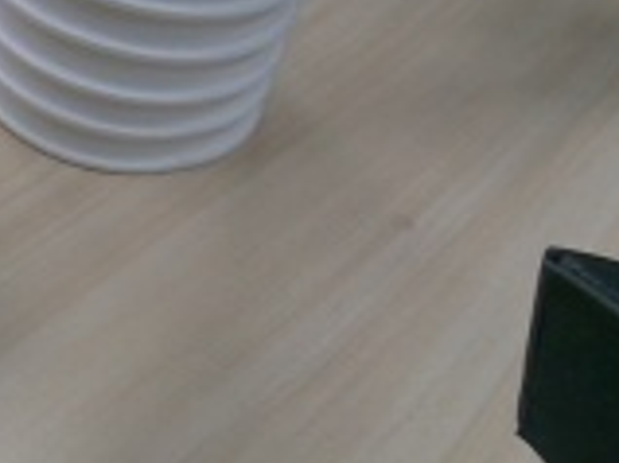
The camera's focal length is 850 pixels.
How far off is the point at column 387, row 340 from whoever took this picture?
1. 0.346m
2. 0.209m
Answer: 2.
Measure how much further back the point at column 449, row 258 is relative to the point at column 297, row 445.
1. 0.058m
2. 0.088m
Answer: 1.
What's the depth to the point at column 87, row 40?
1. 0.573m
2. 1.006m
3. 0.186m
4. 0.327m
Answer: 3.
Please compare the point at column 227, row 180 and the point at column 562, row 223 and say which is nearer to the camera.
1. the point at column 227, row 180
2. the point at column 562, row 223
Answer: 1.
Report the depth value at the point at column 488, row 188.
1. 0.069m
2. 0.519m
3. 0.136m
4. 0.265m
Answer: 4.
